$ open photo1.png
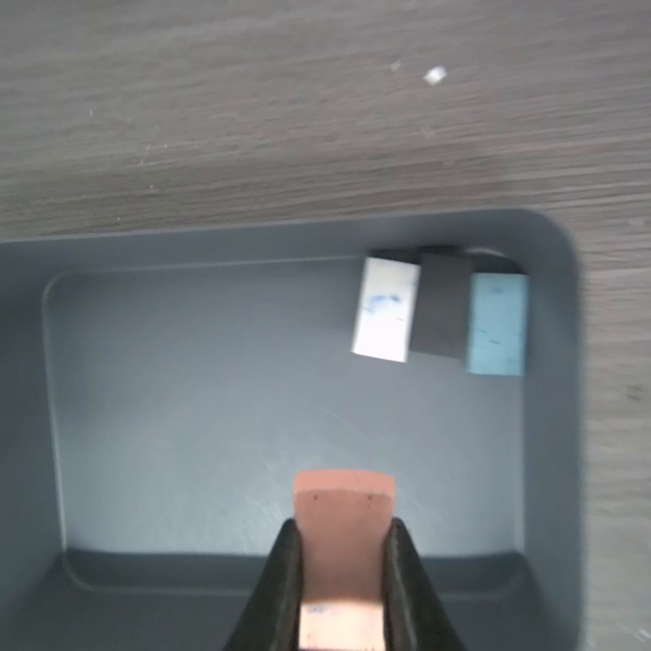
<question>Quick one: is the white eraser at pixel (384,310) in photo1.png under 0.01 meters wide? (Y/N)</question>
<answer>N</answer>
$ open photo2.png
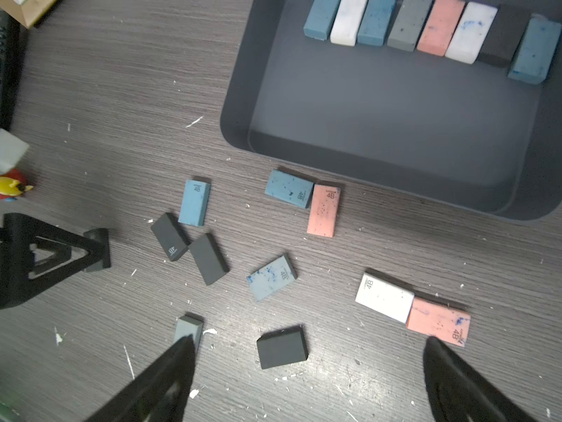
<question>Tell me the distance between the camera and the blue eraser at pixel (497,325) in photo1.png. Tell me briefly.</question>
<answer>0.171 meters, roughly.</answer>
